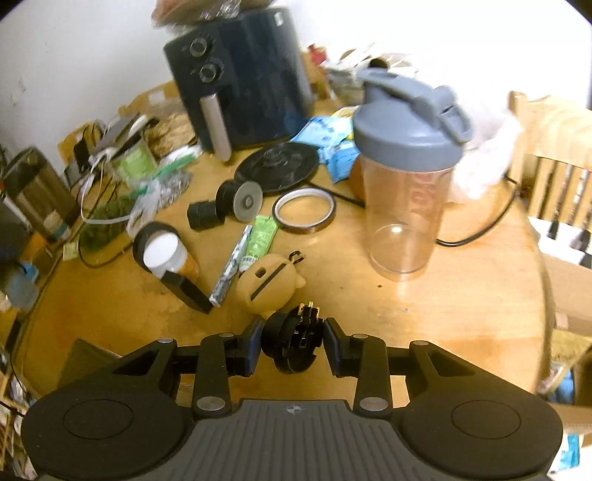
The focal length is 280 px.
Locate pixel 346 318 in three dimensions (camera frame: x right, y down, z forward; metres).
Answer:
(0.048, 0.055, 0.272)

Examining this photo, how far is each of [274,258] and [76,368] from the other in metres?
0.263

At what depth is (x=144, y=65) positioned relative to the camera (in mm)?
590

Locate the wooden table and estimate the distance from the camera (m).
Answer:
(463, 296), 0.254 m

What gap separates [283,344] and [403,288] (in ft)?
0.652

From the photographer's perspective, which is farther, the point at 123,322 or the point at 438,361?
the point at 123,322

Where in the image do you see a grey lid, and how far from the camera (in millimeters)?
(404, 138), 150 millimeters

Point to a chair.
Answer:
[555, 163]

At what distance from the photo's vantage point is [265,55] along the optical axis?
1.181ft

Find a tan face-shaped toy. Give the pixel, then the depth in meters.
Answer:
(272, 283), 0.278 meters

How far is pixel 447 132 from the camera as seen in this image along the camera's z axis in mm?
143

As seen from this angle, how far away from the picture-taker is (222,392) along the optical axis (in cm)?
6.3

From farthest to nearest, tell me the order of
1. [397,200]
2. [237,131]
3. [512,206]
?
[237,131]
[512,206]
[397,200]

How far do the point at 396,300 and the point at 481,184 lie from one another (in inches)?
6.54

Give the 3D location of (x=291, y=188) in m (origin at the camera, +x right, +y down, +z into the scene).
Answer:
(-0.011, -0.112, 0.400)

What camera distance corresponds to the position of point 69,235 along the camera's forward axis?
0.504 metres

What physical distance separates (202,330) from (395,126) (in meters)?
0.275

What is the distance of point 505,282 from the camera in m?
0.250

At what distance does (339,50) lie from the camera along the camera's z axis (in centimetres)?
53.5

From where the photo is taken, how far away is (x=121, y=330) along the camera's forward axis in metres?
0.315

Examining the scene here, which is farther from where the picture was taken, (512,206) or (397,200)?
(512,206)
